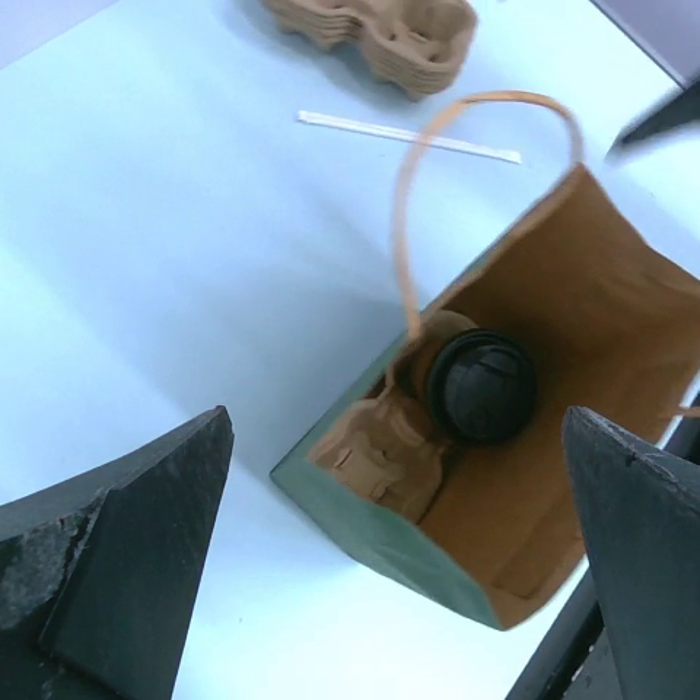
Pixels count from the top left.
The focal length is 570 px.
> Need the left-right offset of the pulp carrier wrt the fingertips. I need it in millimeters. Roughly is fine.
16 mm to the left.
> Where's the takeout coffee relative to the claw, left or right?
[A] right
[B] left
[A] right
> Robot, how far forward along the approach axis is the pulp carrier from your fingertips?
[A] 344 mm
[B] 77 mm
[C] 163 mm
[C] 163 mm
> How far is it, along the gripper's heading, from the fingertips to the takeout coffee?
[A] 22 mm
[B] 169 mm
[C] 43 mm
[D] 86 mm
[B] 169 mm
